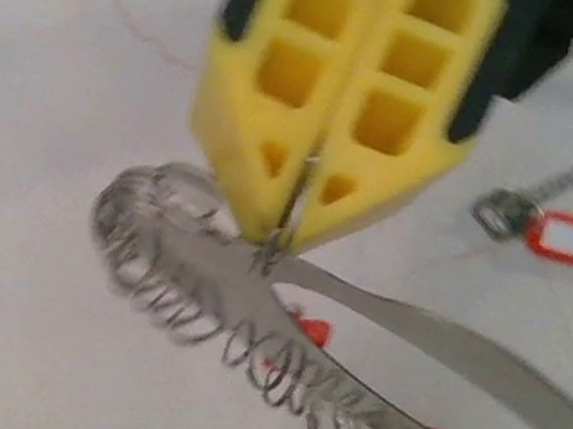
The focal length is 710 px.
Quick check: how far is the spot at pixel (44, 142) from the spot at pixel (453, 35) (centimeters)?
31.8 cm
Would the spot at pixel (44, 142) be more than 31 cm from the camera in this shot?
yep
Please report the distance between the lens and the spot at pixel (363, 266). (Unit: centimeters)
33.3 cm
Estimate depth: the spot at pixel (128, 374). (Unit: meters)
0.324 m
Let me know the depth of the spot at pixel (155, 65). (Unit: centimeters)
41.1 cm
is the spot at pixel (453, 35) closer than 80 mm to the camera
nope
